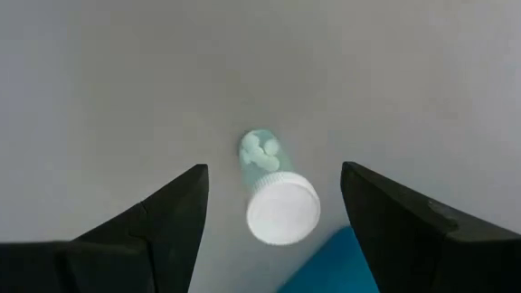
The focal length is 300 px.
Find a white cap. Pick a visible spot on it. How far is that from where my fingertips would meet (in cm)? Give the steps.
Where the fingertips would meet: pixel (281, 178), depth: about 10.9 cm
White cap: pixel (284, 208), depth: about 10.0 cm
Ahead = object depth - fingertip depth = 10.0 - 10.9 = -0.9 cm
Right of the fingertips: about 0.0 cm
Down from the fingertips: about 0.9 cm
Total distance = sqrt(ahead^2 + right^2 + down^2) = sqrt((-0.9)^2 + 0.0^2 + 0.9^2) = 1.3 cm
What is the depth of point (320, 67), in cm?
15.4
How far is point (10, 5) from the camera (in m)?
0.126
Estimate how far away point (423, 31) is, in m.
0.155
